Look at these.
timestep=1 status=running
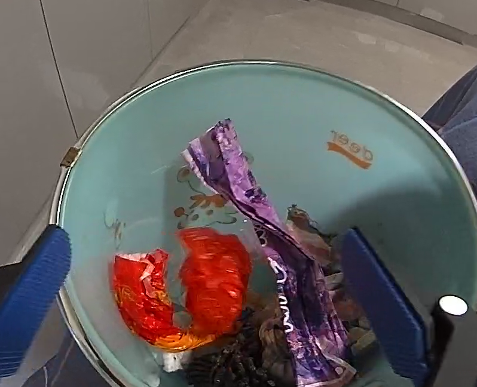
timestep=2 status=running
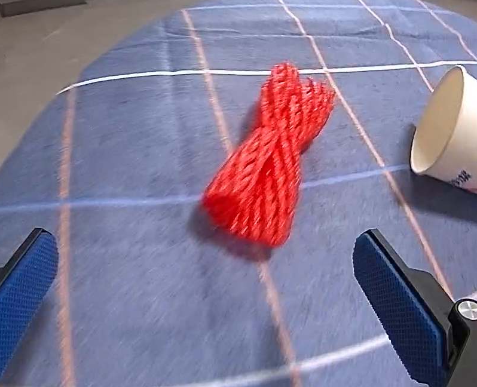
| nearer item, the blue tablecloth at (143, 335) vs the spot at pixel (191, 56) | the blue tablecloth at (143, 335) |
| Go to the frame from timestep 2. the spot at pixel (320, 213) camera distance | 18.8 cm |
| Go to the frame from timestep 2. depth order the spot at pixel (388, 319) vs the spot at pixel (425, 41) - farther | the spot at pixel (425, 41) |
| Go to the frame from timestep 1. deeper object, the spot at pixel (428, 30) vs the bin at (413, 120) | the spot at pixel (428, 30) |
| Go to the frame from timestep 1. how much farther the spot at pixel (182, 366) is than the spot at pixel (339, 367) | 4.2 cm |
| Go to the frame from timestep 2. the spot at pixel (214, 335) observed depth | 14.5 cm |
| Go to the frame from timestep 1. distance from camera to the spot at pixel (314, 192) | 29.4 cm |
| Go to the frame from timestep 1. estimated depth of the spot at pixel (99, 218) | 19.8 cm |
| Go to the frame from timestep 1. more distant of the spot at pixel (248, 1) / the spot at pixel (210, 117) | the spot at pixel (248, 1) |
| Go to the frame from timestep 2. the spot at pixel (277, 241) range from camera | 16.0 cm |
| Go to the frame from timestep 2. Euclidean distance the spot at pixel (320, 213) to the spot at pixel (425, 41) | 22.4 cm |
